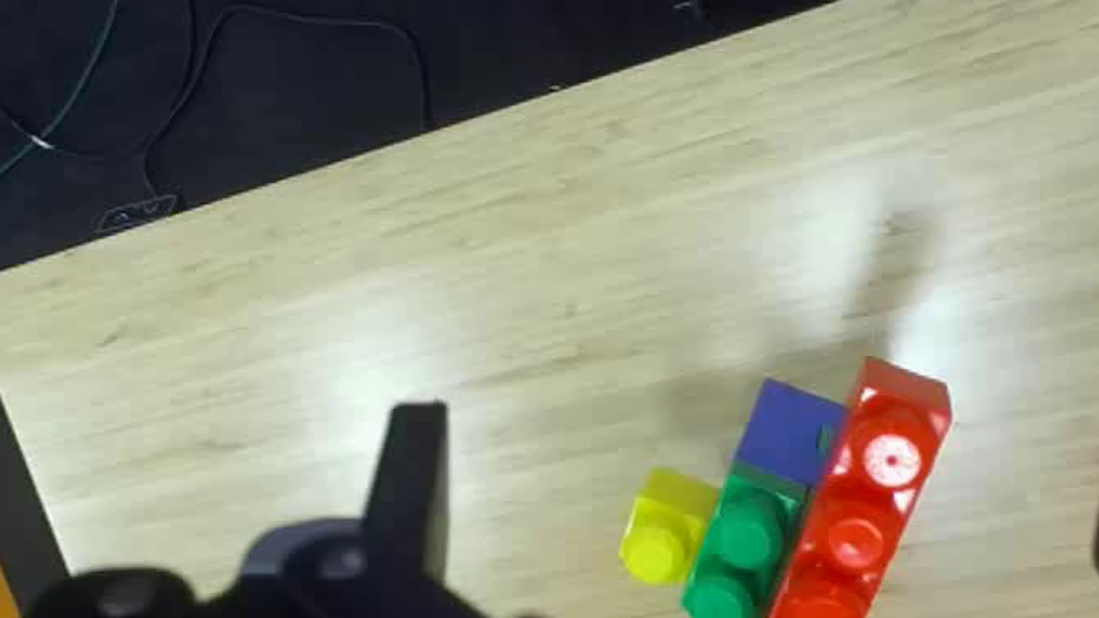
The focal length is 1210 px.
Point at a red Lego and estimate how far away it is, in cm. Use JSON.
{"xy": [855, 538], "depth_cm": 42.4}
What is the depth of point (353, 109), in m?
1.559
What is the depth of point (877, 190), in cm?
55.5
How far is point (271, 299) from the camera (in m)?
0.656
